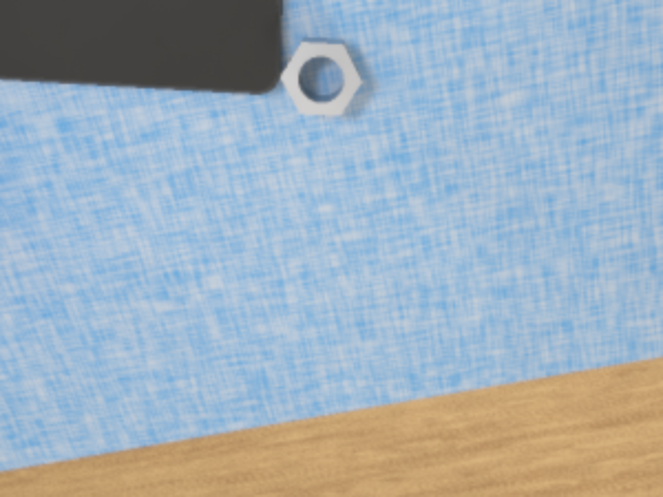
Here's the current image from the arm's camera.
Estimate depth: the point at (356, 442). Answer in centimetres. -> 147.9 cm, roughly.
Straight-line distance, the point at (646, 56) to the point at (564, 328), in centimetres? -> Best guess: 14.7 cm.
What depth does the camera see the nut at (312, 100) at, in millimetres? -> I'd say 364 mm.
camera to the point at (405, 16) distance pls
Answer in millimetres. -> 364 mm or so.
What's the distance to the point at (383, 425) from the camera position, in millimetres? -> Approximately 1462 mm.
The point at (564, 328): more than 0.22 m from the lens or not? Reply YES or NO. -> YES.
